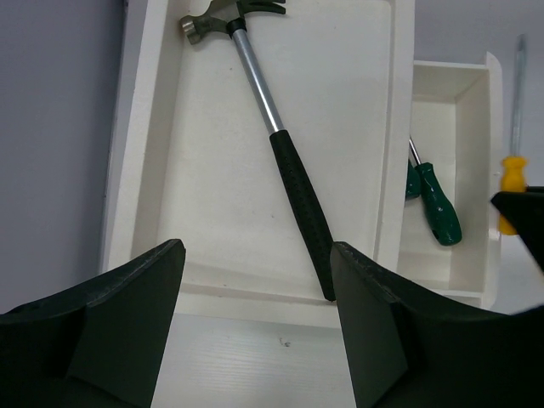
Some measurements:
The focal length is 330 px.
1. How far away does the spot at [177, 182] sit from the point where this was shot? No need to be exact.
It's roughly 25cm from the lens.
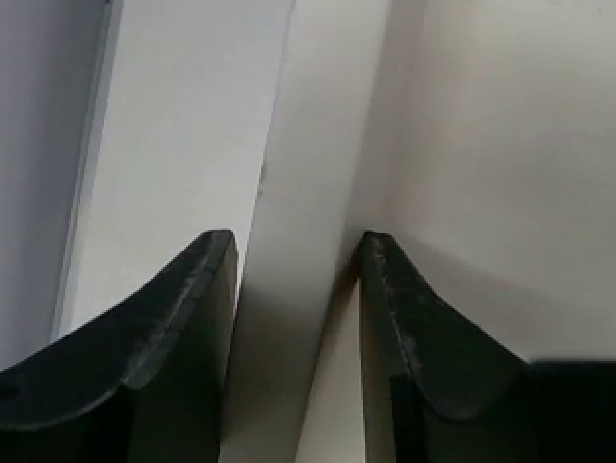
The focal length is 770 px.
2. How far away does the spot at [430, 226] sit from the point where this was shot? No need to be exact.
It's roughly 15cm from the lens.
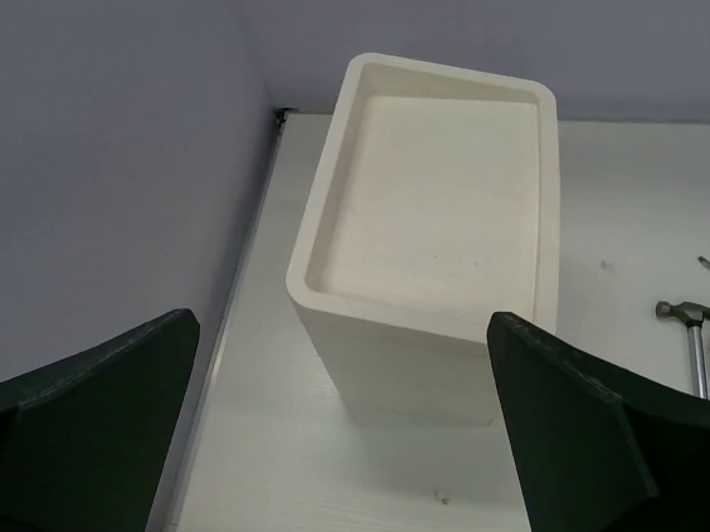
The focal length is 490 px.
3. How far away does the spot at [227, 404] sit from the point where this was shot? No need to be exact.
It's roughly 60cm from the lens.
